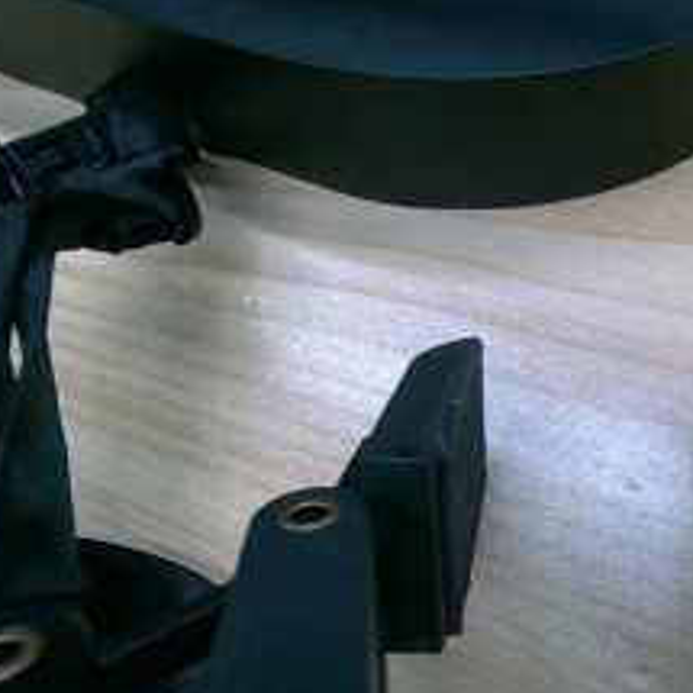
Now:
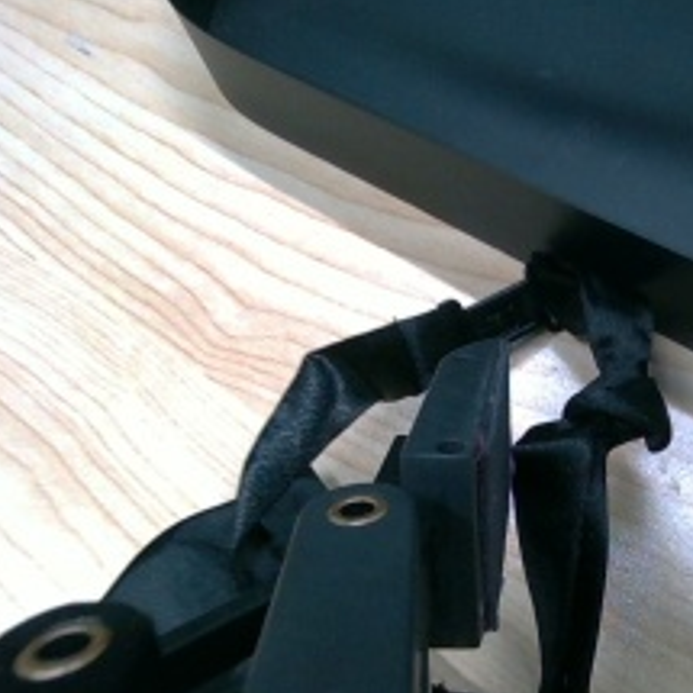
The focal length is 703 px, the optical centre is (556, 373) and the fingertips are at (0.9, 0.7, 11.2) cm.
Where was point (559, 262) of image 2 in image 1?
[129, 92]
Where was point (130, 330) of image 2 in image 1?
out of view
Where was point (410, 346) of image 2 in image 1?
out of view
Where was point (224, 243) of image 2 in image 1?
out of view
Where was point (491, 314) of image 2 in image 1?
[43, 150]
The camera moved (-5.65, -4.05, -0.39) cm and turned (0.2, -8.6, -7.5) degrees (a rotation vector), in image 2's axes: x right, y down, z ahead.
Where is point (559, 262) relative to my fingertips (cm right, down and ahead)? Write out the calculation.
Same point in image 1: (129, 92)
Lens distortion: small
Corrected for the turn = (129, 92) rotated by (-0.2, 8.6, 7.5) degrees = (299, 72)
Disparity in x = 299 - 559 = -260 px
Pixels from centre = 299 - 556 = -257 px
Depth = (focal length · move right - pixels from centre · move ahead) / disparity = (703 · (-5.65) - (-257) · (-0.39)) / (-260) = (-3971.95 - 100.23) / (-260) = -4072.18 / (-260) = 15.7 cm
Right of the camera = (x - centre x) · depth / focal length = (559 - 556) · 15.7 / 703 = 0.1 cm
Down from the camera = (y - centre y) · depth / focal length = (262 - 373) · 15.7 / 703 = -2.5 cm
From the fingertips = (right, down, depth) - fingertips = (0.1, -2.5, 15.7) - (0.9, 0.7, 11.2) = (-0.8, -3.2, 4.5) cm
Is that point where the fingertips would close? no
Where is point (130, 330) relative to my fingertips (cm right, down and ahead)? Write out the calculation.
Same point in image 1: out of view, so can't triangulate
Depth by eye ≈ 16.6 cm
Right of the camera = (x - centre x) · depth / focal length = (130 - 556) · 16.6 / 703 = -10.1 cm
Down from the camera = (y - centre y) · depth / focal length = (330 - 373) · 16.6 / 703 = -1.0 cm
From the fingertips = (right, down, depth) - fingertips = (-10.1, -1.0, 16.6) - (0.9, 0.7, 11.2) = (-11.0, -1.7, 5.4) cm
Is that point where the fingertips would close? no
